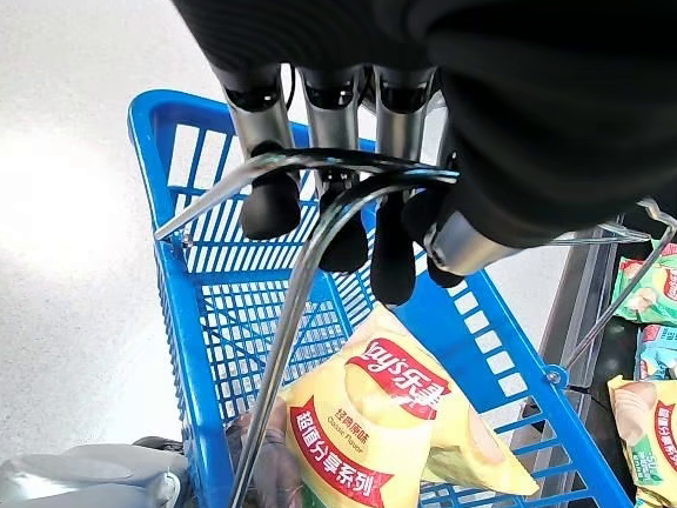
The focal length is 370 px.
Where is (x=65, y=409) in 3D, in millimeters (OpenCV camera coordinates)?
(-420, 240, 558)

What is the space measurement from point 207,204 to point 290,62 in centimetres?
7.6

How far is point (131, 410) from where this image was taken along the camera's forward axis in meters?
0.585

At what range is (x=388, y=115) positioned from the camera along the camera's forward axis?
0.124 meters

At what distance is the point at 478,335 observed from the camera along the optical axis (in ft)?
1.171

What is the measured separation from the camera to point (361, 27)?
6.7cm

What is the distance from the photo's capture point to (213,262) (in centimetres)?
42.6

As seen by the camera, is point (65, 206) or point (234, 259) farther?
point (65, 206)

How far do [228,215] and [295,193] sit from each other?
0.302 m

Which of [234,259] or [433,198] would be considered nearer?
[433,198]

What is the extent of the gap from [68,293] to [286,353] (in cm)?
67.4

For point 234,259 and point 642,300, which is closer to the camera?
point 234,259

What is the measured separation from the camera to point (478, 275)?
0.358 m

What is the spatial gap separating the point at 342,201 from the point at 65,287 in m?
0.704

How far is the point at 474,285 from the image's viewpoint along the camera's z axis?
36.3 cm

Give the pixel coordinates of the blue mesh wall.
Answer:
[209, 322]

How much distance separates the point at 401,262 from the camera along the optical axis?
0.137 m

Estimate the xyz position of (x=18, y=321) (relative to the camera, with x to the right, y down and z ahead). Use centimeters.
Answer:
(-51.2, 10.9, 58.8)
